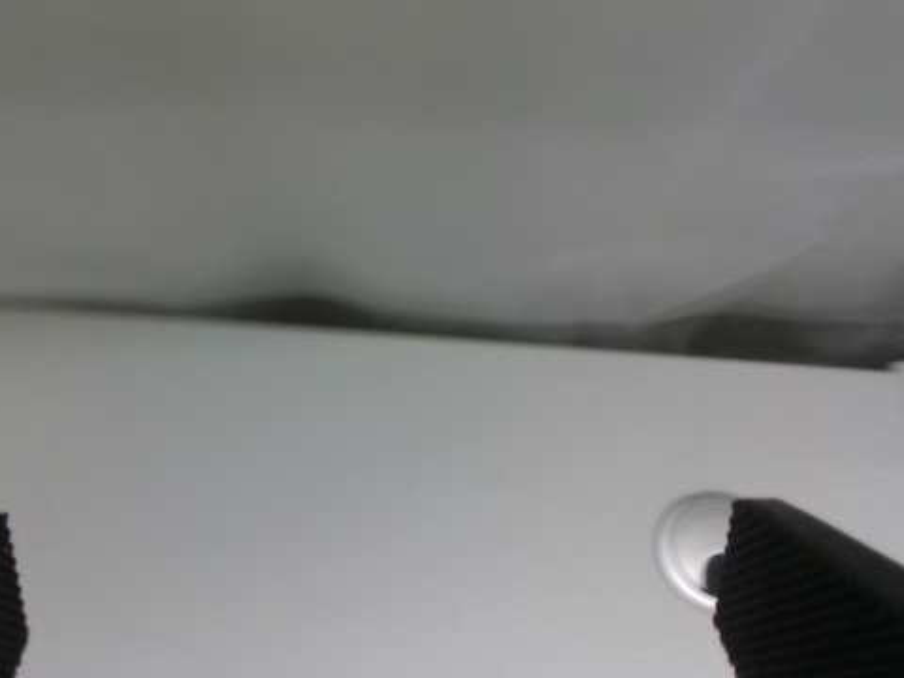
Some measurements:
What is the distance that the fingertips are from the small round white fitting in cm? 32.0 cm
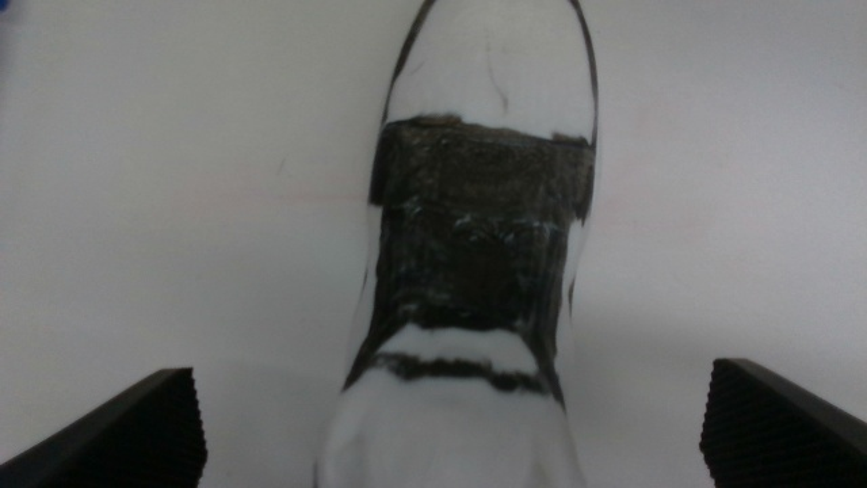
What is the distance that the fingertips are from the shoe at (473, 232) in cm? 3.5 cm
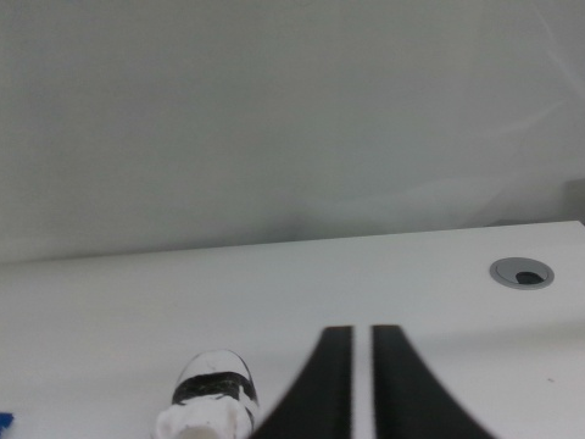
What is the distance that the fingertips are from the shoe in cm? 18.1 cm
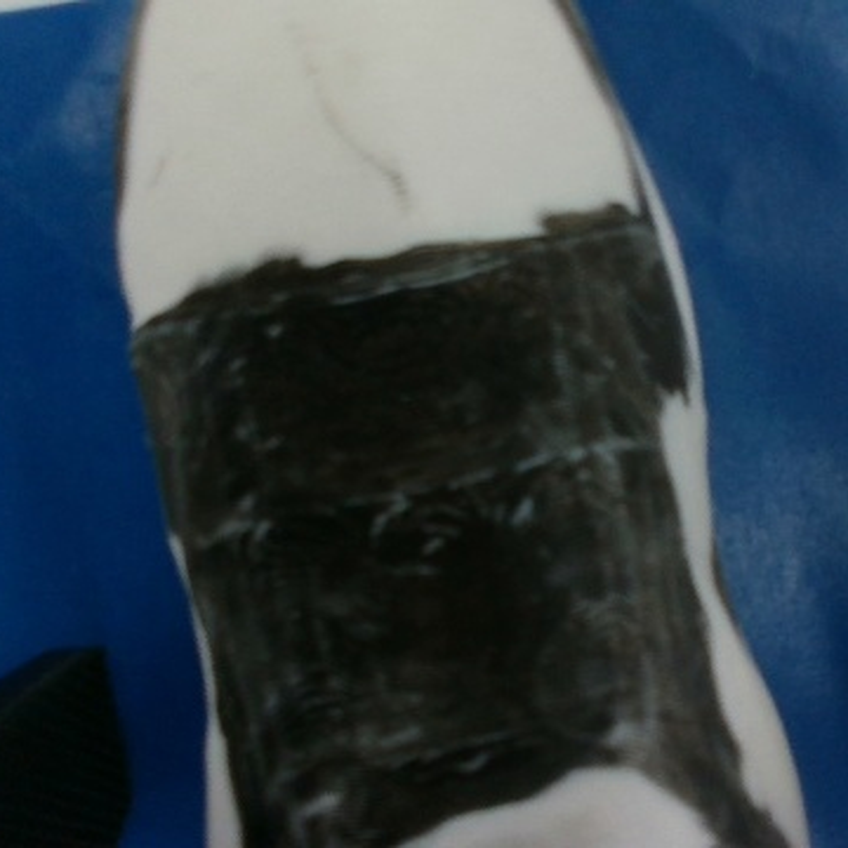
What is the distance that the fingertips are from the shoe at (415, 542) in cm? 4.7 cm
